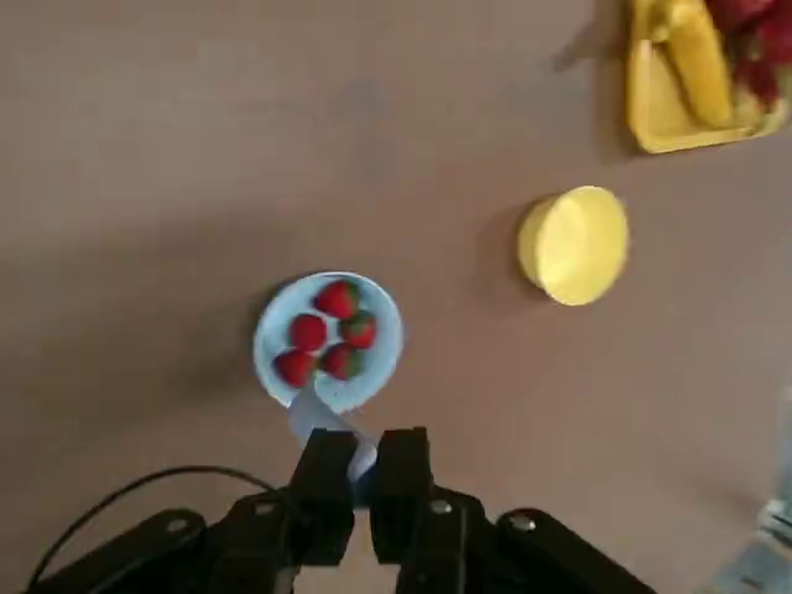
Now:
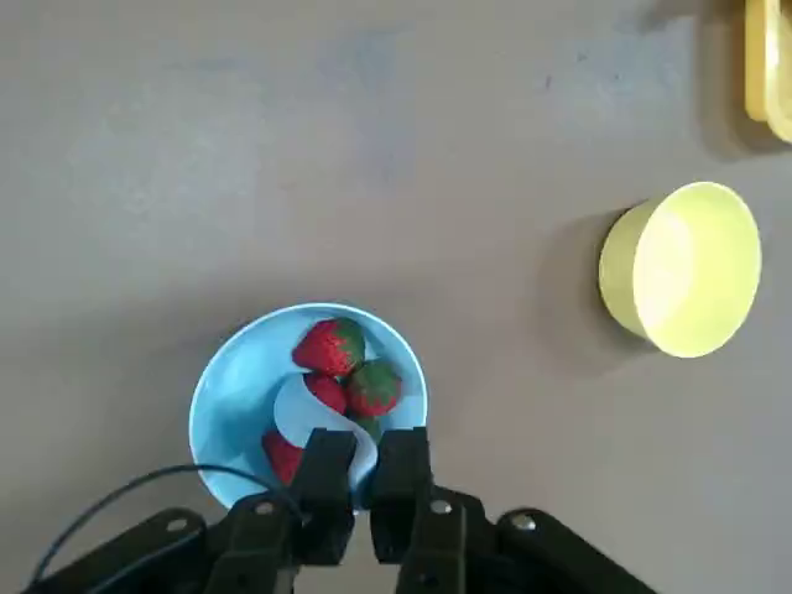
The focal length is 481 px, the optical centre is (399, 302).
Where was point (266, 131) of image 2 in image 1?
[291, 151]
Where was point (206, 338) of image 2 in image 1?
[251, 294]
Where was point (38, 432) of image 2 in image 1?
[144, 357]
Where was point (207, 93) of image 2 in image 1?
[251, 125]
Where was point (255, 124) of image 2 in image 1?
[284, 146]
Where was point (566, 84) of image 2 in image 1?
[499, 111]
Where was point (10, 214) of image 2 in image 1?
[124, 212]
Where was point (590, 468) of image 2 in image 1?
[507, 382]
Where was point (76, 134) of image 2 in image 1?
[165, 156]
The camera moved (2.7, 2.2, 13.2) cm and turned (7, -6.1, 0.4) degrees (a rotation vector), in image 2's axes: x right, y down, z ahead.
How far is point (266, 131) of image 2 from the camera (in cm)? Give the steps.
Same point in image 1: (291, 151)
Lens distortion: small
Without the rotation = (291, 151) rotated by (-7, 6.1, -0.4) degrees = (345, 216)
Disparity in y = 216 - 131 = 85 px
Pixels from centre = 216 - 302 = -86 px
Depth = (focal length * move down - pixels from centre * move ahead) / disparity = (481 * 2.2 - (-86) * 13.2) / 85 = (1058.2 - (-1135.2)) / 85 = 2193.4 / 85 = 25.8 cm
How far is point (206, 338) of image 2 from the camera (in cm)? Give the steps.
Same point in image 1: (251, 294)
Lens distortion: small
Without the rotation = (251, 294) rotated by (-7, 6.1, -0.4) degrees = (305, 353)
Disparity in x = 305 - 206 = 99 px
Pixels from centre = 305 - 399 = -94 px
Depth = (focal length * move right - pixels from centre * move ahead) / disparity = (481 * 2.7 - (-94) * 13.2) / 99 = (1298.7 - (-1240.8)) / 99 = 2539.5 / 99 = 25.7 cm
